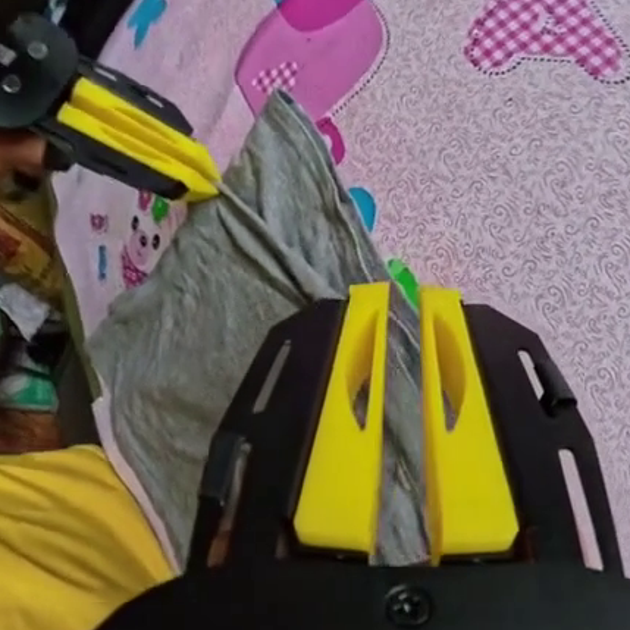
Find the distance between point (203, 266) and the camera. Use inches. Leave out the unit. 13.1
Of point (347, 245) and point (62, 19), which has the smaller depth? point (347, 245)
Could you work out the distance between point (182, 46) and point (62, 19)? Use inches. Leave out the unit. 10.0
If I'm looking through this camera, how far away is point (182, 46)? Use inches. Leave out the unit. 15.0
